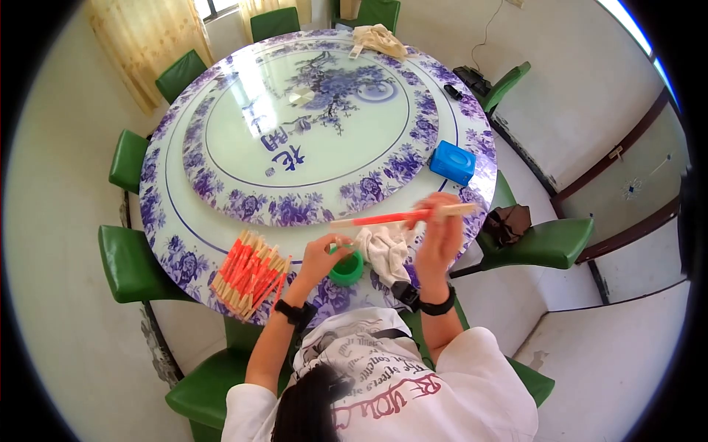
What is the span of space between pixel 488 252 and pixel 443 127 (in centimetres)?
65.3

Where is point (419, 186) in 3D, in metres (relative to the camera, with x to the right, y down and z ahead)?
(0.233, -0.125, 0.717)

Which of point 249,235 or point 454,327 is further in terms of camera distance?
point 249,235

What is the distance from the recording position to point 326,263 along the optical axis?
1.488 feet

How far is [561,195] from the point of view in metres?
1.391

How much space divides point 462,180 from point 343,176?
0.420 meters

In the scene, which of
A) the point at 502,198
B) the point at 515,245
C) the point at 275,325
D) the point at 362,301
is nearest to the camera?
the point at 275,325

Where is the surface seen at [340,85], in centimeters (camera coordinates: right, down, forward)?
(-3.5, -60.3, 85.3)

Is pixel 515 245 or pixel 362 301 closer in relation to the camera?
pixel 362 301

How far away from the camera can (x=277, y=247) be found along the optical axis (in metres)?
0.631

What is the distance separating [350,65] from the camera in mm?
918

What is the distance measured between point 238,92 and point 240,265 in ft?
7.346

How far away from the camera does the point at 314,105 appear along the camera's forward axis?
0.815 m

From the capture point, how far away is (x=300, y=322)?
437 millimetres

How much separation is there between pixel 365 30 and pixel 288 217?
45.28 inches

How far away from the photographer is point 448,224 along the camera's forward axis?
9.31 inches

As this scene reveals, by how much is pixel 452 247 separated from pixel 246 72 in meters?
2.566

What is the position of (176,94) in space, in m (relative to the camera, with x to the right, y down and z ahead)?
(-1.221, -0.920, 1.051)

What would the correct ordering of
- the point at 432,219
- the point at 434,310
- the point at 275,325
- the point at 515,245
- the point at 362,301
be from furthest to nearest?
the point at 515,245, the point at 362,301, the point at 275,325, the point at 434,310, the point at 432,219

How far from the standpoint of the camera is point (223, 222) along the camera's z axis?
0.662 metres

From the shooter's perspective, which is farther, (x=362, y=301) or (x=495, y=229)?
(x=495, y=229)

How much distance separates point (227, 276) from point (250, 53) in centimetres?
222.7

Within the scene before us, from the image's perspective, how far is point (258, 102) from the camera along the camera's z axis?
79.69 inches
